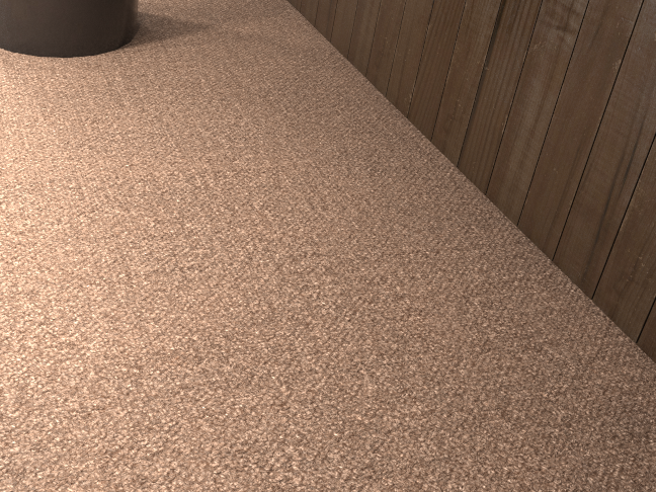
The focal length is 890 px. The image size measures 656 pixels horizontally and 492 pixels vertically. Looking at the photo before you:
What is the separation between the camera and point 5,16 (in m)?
3.77

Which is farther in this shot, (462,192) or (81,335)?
(462,192)

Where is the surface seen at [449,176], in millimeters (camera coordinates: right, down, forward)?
(478, -276, 3535)

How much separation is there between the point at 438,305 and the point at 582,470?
0.67 metres

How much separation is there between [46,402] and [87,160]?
1217 mm

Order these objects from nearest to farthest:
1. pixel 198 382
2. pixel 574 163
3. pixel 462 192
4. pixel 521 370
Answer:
pixel 198 382 < pixel 521 370 < pixel 574 163 < pixel 462 192

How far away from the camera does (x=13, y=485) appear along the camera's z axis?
6.55 ft

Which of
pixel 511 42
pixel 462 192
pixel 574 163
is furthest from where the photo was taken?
pixel 462 192

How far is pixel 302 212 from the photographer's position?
10.3 feet

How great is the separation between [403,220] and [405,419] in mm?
983

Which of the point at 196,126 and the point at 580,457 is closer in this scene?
the point at 580,457

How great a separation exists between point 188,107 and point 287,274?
3.85 ft

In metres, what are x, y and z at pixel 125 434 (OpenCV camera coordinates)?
(-0.49, 0.46, 2.17)

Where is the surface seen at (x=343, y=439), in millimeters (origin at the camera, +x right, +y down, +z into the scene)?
(36, 482, 2292)

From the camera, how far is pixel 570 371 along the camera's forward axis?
2674mm

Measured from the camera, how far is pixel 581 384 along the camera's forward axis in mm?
2634

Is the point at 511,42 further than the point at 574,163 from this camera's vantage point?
Yes

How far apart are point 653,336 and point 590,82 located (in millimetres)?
800

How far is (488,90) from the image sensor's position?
335cm

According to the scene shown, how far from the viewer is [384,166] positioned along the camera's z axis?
3.52m

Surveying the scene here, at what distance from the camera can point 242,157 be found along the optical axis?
3393 mm

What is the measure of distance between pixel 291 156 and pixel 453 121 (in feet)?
2.21

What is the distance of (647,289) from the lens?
276 centimetres
